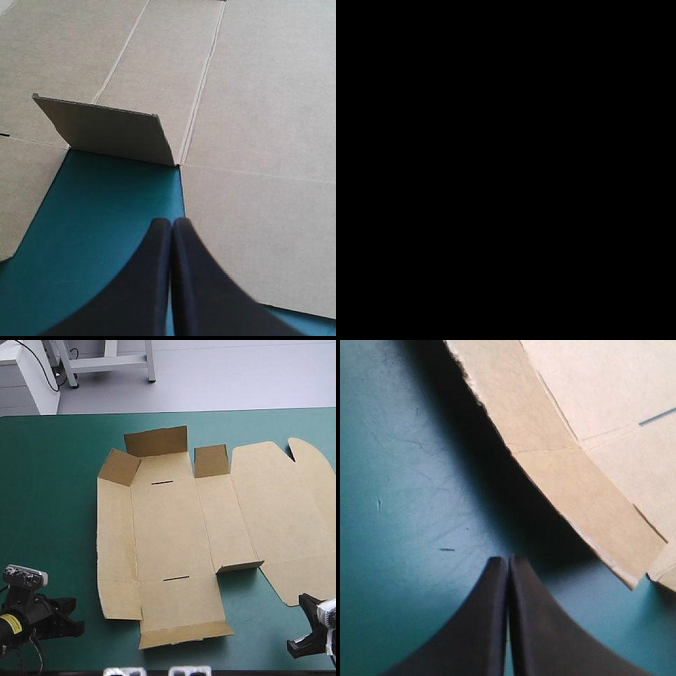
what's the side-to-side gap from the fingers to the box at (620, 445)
Close to 9 cm right.
